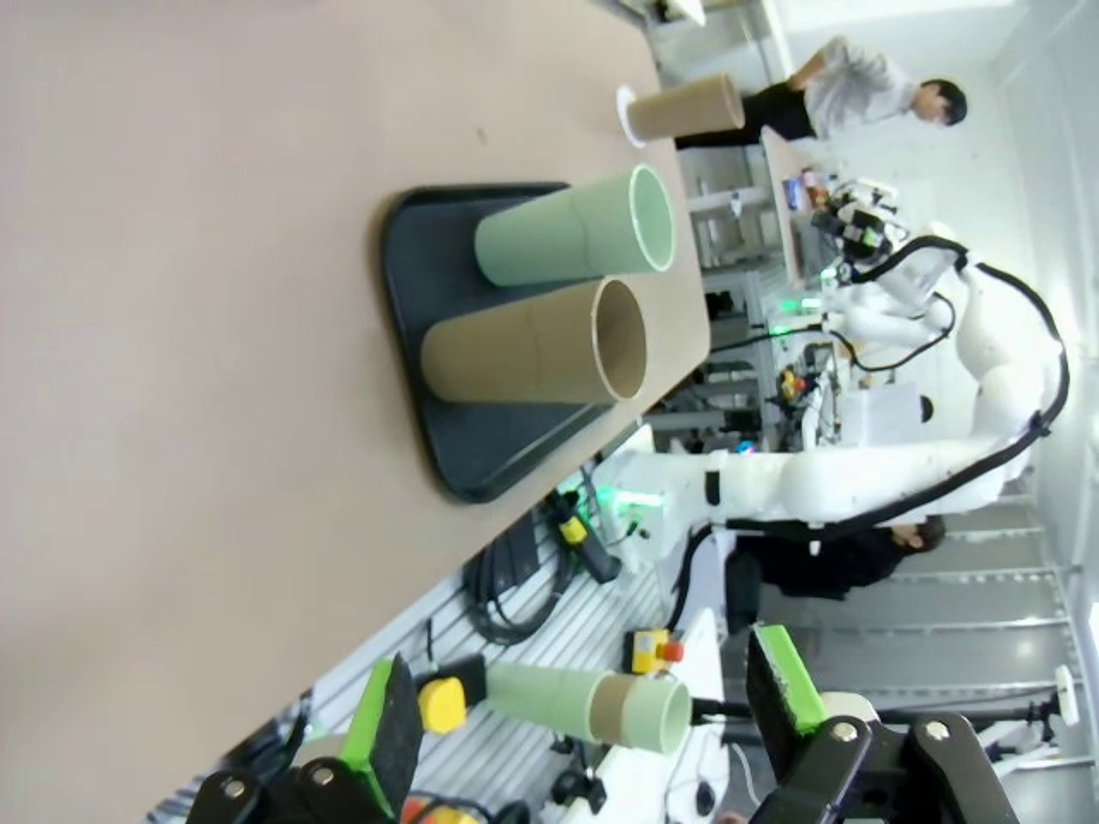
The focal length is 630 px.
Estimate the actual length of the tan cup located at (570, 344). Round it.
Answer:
about 0.17 m
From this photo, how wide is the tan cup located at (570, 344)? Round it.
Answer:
about 0.07 m
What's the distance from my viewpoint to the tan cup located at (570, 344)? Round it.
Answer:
about 0.39 m
